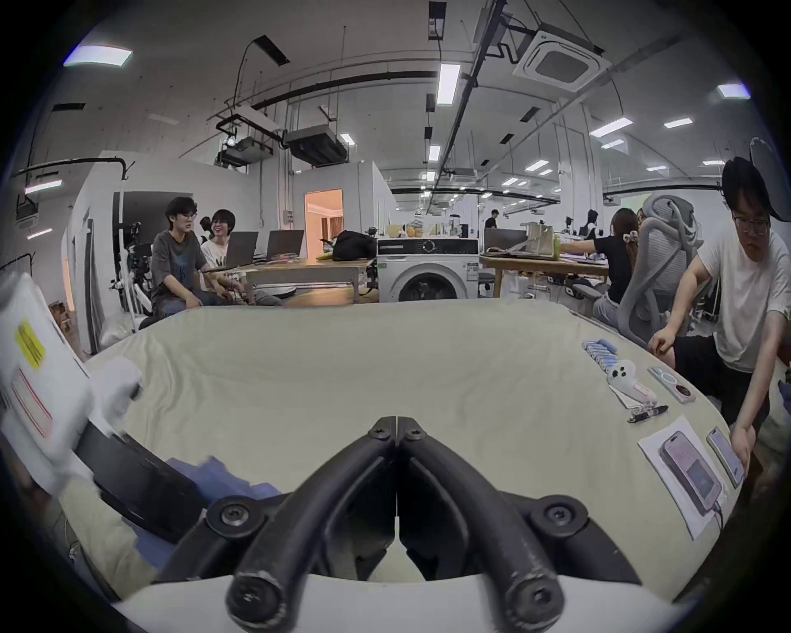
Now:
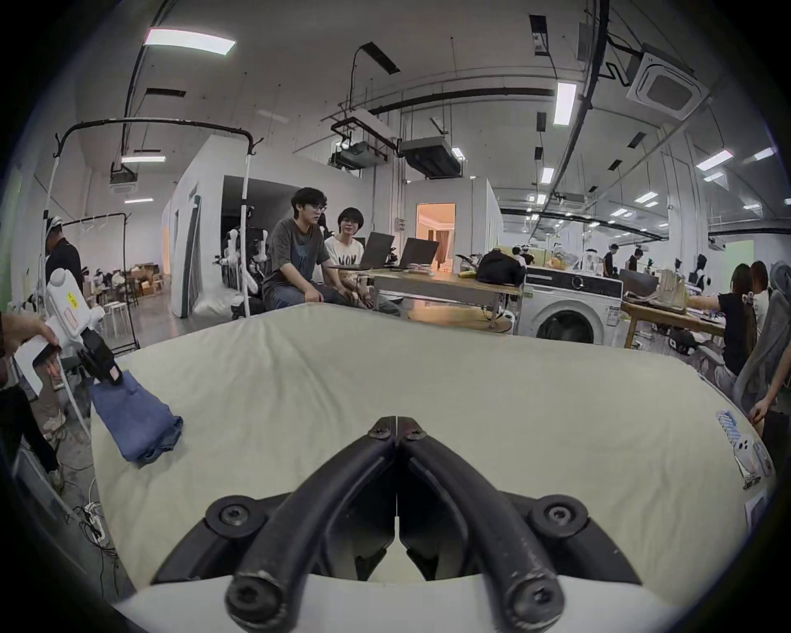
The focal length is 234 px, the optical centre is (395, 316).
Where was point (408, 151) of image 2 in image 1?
[292, 142]
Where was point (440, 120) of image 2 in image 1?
[328, 108]
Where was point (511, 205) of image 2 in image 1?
[404, 185]
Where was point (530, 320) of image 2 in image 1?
[389, 287]
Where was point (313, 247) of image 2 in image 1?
[190, 254]
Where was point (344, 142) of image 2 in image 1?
[229, 140]
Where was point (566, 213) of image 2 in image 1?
[460, 187]
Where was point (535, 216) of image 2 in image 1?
[428, 193]
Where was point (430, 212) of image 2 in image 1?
[319, 200]
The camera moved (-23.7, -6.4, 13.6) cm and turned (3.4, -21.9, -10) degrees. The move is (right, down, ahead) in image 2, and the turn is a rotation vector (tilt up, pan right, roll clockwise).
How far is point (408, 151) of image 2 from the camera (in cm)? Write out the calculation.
Match in image 1: (292, 142)
Lens distortion: too large to triangulate
Depth ~ 439.7 cm
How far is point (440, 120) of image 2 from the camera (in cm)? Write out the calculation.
Match in image 1: (328, 108)
Lens distortion: too large to triangulate
Depth ~ 500.8 cm
